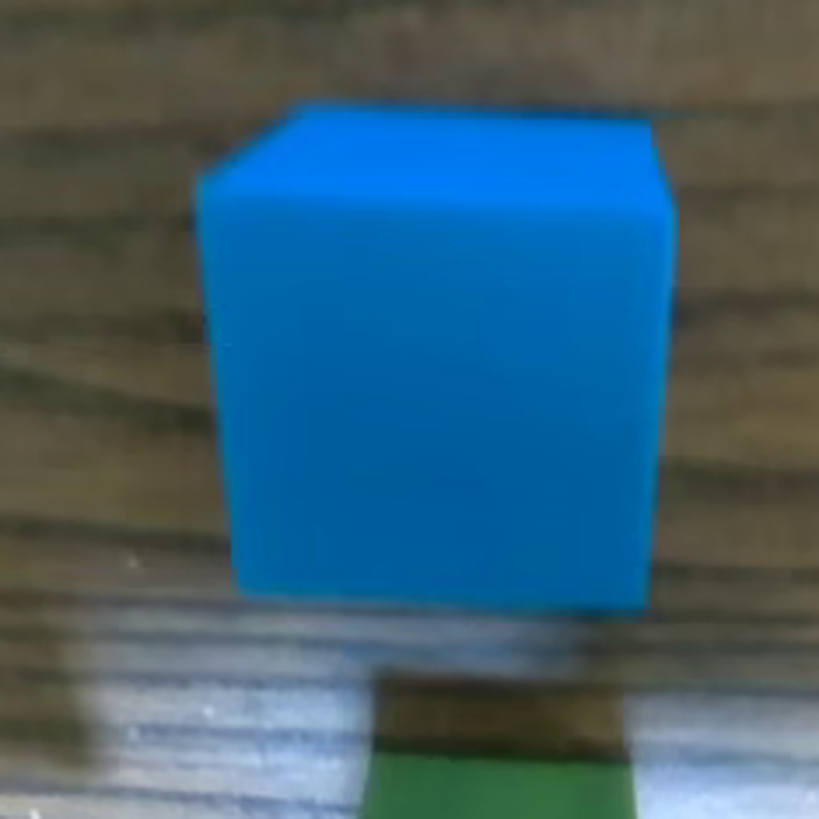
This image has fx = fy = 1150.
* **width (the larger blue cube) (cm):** 2.6
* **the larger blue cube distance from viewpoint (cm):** 6.4
